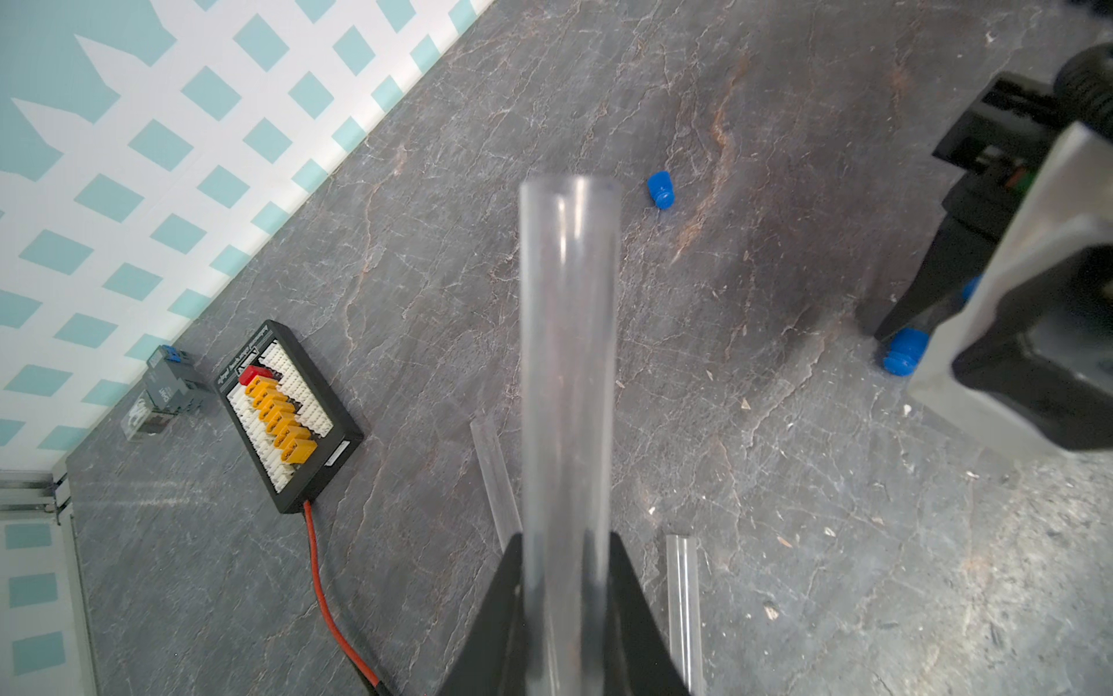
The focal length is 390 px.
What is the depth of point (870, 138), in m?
0.25
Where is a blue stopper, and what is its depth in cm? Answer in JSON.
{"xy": [910, 341], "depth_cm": 19.9}
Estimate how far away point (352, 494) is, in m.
0.27
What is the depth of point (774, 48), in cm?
29.2
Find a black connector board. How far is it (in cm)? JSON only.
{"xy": [272, 351], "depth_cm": 31.6}
